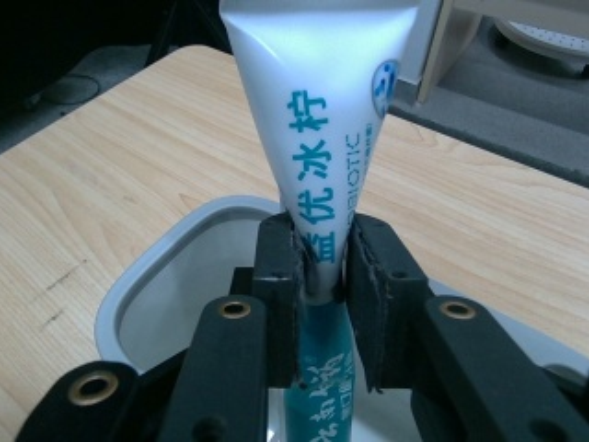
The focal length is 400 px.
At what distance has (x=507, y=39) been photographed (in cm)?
170.6

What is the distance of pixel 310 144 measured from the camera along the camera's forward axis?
7.7 centimetres

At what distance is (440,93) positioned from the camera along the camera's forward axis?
1461 mm

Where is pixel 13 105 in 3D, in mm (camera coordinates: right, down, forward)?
(-937, -384, 1306)

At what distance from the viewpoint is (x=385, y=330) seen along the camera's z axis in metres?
0.08

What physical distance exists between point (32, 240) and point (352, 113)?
28.4cm

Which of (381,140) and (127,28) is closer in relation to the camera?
(381,140)

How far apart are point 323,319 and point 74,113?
0.37 m

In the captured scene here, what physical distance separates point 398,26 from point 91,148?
33.4cm

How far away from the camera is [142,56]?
157.8 centimetres

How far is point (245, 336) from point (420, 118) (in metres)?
1.42

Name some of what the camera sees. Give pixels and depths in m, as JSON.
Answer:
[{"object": "open white container", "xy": [173, 267], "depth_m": 0.145}, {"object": "white tube", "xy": [315, 111], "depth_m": 0.073}]

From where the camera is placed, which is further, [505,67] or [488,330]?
[505,67]

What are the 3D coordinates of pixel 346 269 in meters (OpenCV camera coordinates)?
(0.012, 0.012, 0.096)

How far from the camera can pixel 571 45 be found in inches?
57.19

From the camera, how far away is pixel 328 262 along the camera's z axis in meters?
0.09

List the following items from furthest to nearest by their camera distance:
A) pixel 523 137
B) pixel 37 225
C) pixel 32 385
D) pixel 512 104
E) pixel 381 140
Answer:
pixel 512 104 > pixel 523 137 > pixel 381 140 > pixel 37 225 > pixel 32 385

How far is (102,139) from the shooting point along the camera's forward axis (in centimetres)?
34.9
